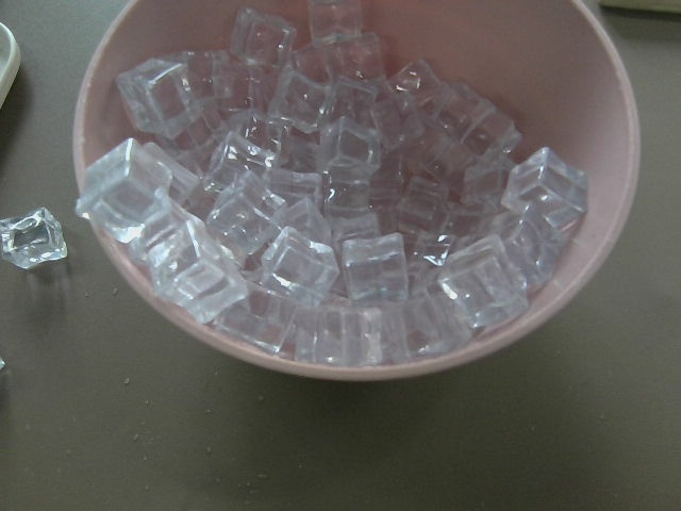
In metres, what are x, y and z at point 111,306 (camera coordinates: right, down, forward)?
(-0.118, 0.024, 0.255)

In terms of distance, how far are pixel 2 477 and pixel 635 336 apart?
1.023ft

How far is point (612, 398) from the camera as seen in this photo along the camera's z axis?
9.38 inches

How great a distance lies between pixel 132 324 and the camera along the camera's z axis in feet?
0.825

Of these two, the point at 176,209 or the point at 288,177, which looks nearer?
the point at 176,209

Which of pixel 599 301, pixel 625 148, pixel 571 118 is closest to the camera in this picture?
pixel 625 148

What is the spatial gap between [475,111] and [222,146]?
12.2 centimetres

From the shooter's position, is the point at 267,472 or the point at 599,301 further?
the point at 599,301

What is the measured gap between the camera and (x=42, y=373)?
243mm

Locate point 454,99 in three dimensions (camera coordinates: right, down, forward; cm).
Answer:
(5.7, -8.0, 24.8)

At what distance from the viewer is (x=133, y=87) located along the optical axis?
0.192 metres

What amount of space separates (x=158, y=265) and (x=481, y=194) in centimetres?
14.8

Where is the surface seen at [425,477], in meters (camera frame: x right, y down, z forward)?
(0.038, 0.100, 0.226)

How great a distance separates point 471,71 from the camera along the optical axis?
0.816 ft

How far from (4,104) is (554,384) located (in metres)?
0.348

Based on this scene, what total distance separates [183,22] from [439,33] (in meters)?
0.123

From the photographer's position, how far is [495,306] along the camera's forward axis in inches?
6.88

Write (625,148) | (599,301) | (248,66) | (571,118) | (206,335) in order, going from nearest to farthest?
(206,335)
(625,148)
(571,118)
(248,66)
(599,301)

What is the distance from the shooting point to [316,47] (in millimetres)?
246

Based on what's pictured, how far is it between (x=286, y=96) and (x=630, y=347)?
0.692ft

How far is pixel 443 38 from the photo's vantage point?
249mm

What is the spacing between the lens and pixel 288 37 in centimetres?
24.1
